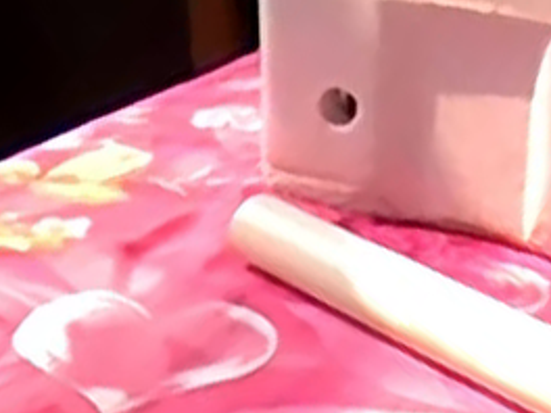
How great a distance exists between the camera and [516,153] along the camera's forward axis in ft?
2.548

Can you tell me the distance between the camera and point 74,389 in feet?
2.177

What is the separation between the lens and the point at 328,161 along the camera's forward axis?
2.764 ft

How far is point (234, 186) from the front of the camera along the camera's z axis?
87.2 cm

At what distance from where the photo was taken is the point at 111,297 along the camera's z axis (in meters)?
0.749

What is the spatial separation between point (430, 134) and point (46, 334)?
244 millimetres

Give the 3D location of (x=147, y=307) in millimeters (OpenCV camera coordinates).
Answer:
(-64, 52, 739)

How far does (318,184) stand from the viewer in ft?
2.752

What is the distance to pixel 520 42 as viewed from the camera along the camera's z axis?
74.8cm

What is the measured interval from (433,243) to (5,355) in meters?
0.247

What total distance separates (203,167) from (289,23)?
137mm

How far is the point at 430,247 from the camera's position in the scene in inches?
31.31

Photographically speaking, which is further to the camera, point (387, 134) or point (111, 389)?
point (387, 134)

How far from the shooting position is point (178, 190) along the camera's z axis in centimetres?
88.1

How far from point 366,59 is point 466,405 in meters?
0.243

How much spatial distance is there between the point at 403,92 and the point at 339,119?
0.153 ft

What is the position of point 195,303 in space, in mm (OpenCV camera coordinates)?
(-40, 50, 739)

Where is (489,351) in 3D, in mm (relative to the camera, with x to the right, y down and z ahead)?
(96, 66, 632)

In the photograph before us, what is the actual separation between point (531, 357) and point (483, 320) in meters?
0.036

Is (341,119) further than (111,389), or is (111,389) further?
(341,119)
